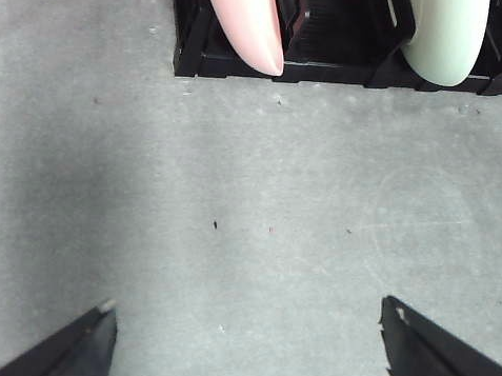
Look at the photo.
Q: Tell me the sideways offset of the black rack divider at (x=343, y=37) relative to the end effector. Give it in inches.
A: right: 3.2
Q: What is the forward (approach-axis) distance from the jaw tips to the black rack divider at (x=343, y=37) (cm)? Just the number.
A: 34.0
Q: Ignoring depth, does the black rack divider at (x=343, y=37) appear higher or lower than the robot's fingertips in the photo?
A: higher
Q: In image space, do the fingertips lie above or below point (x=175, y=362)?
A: above
